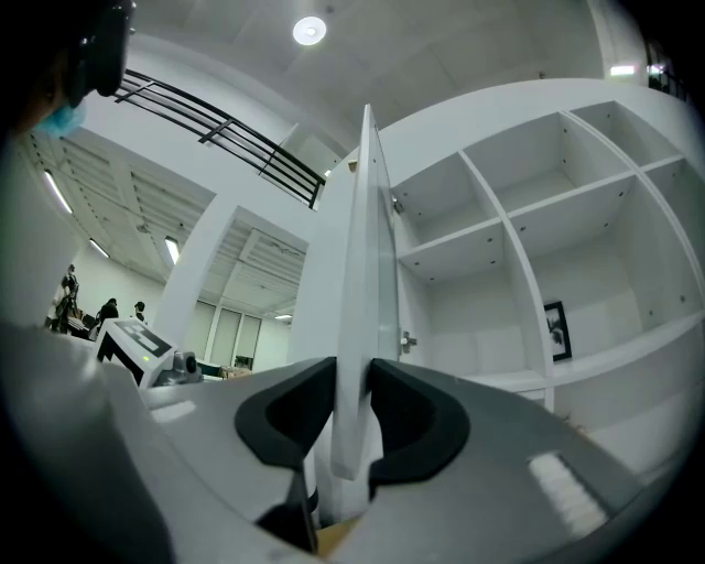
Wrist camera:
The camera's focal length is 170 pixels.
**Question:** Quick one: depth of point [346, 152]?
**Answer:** ~2.91 m

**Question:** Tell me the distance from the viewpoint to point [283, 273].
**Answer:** ~2.63 m

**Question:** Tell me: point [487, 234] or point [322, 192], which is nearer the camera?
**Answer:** Point [487, 234]

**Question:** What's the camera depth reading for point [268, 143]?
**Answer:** ~1.69 m

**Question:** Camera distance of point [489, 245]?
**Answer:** ~0.34 m

